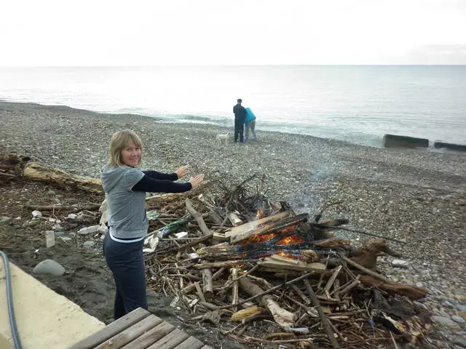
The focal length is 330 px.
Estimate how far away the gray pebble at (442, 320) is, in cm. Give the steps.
Edges: (431, 318), (457, 324)
Real size ≈ 36.7 cm
Apparent size = √((457 − 431)² + (324 − 318)²) = 27 px
Distance = focal length × real size ÷ apparent size = 330 × 36.7 ÷ 27 = 448.6 cm
